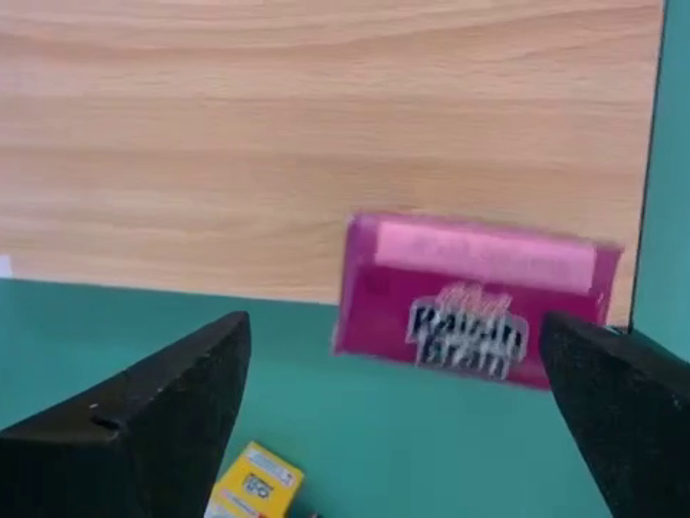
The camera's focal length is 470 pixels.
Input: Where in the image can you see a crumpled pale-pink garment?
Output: I can't find the crumpled pale-pink garment in this picture.
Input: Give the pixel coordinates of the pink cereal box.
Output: 477,300
